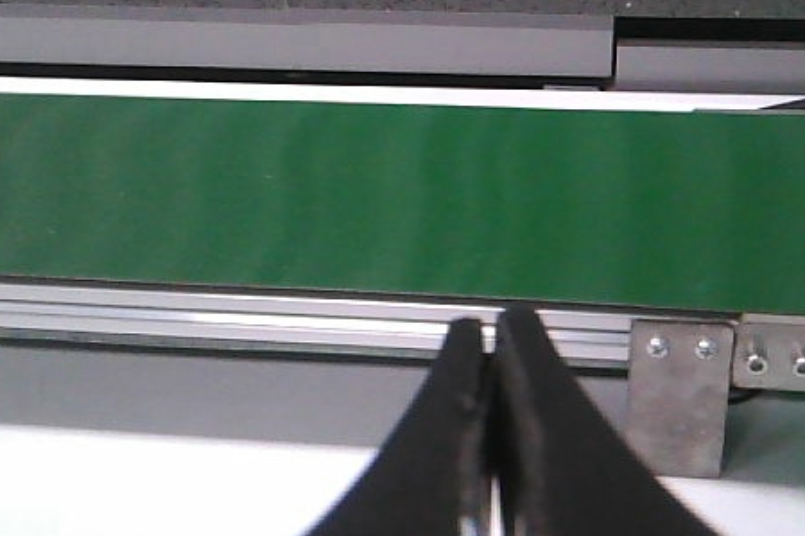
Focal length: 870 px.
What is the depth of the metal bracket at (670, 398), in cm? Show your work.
True size ≈ 3.2 cm
Edges: (631, 396), (727, 401)
Size in pixels = √((727 − 631)² + (401 − 396)²) = 96 px
Depth = focal length × true size / size in pixels = 870 × 3.2 / 96 = 29.0 cm
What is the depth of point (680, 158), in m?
0.375
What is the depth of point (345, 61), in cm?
61.2
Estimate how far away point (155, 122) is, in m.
0.419
